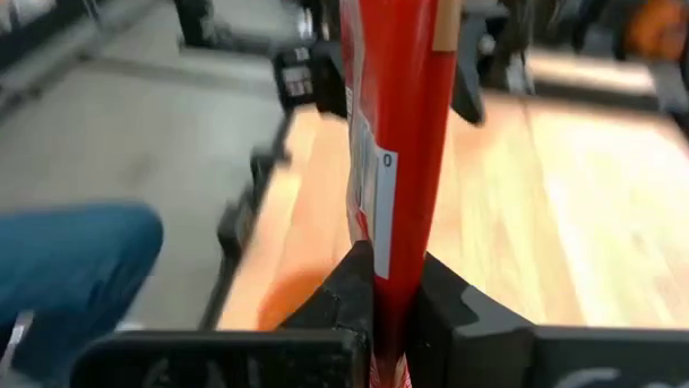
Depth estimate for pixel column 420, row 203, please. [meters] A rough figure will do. 0.07
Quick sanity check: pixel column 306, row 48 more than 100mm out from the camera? yes
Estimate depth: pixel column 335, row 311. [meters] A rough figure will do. 0.06
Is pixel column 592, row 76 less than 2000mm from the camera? yes
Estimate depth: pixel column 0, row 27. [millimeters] 1800
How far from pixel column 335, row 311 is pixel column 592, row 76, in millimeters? 917
